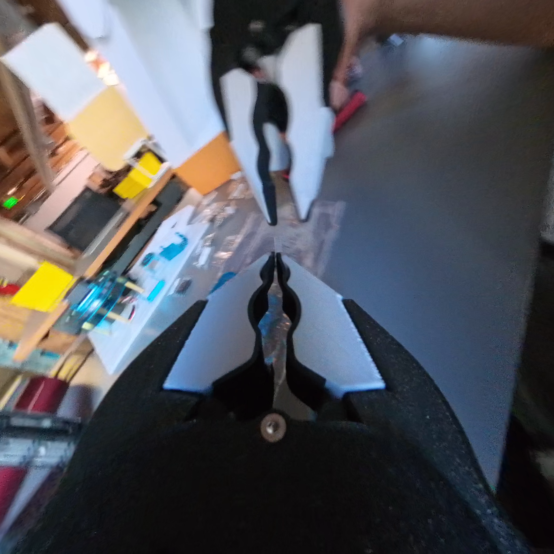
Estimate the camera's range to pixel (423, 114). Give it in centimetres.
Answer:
25.5 cm
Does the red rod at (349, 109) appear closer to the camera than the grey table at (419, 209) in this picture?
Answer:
no
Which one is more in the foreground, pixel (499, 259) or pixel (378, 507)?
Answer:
pixel (378, 507)
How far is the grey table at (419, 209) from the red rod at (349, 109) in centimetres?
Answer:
23.5 cm
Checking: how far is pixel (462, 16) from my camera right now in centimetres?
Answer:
17.8 cm
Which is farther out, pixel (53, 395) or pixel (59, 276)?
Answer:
pixel (59, 276)
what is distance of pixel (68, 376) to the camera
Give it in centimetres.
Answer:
47.9 cm
